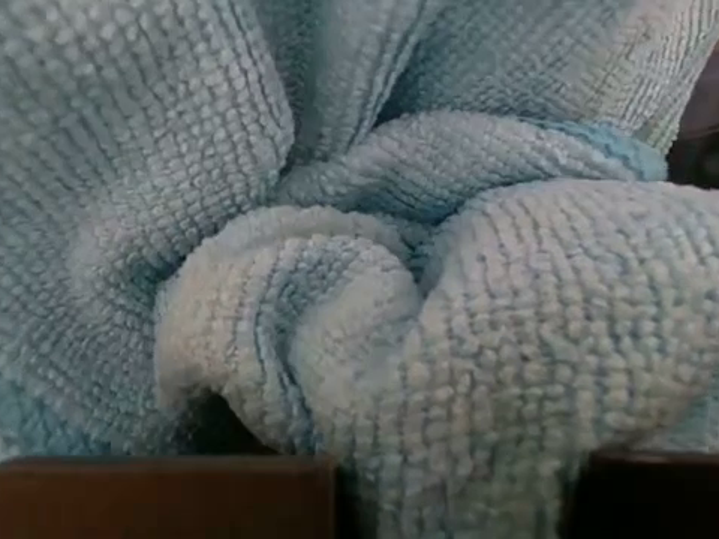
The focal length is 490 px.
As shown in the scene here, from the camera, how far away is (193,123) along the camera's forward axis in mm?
68

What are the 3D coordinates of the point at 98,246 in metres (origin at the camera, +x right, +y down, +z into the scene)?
(-0.040, -0.004, 0.071)

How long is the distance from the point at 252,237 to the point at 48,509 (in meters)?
0.04

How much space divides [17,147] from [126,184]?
1.4 cm

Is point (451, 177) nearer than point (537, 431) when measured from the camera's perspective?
No

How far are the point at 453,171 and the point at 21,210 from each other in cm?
6.1

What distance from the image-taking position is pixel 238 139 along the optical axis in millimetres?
71

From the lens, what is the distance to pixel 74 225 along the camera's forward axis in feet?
0.23

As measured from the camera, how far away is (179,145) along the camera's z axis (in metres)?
0.07

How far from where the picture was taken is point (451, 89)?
0.265 ft

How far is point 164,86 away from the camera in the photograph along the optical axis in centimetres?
6.5

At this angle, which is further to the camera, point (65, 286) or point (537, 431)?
point (65, 286)

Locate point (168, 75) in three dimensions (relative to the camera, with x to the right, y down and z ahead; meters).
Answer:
(-0.026, -0.026, 0.065)

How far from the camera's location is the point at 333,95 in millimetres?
75

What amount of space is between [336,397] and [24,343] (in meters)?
0.05

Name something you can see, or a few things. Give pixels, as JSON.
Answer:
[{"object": "teal towel", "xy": [445, 360]}]

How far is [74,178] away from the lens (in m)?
0.07
